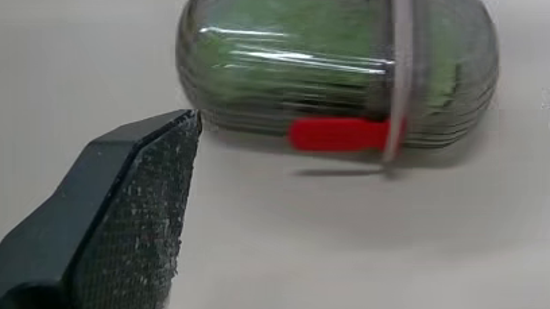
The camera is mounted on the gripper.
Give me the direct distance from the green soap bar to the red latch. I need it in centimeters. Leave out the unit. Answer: 2.8
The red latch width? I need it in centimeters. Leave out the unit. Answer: 1.1
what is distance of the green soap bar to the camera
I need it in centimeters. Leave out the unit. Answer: 15.8
